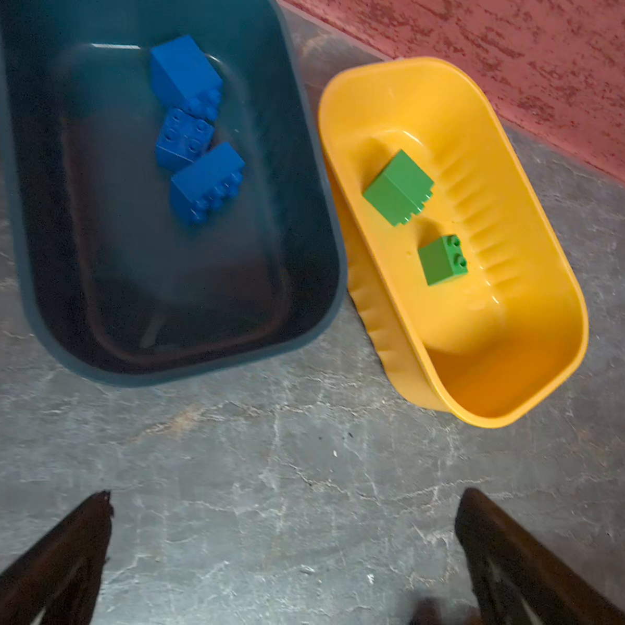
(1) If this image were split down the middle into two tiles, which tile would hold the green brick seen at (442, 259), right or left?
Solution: right
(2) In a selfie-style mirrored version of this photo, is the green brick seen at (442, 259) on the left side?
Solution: yes
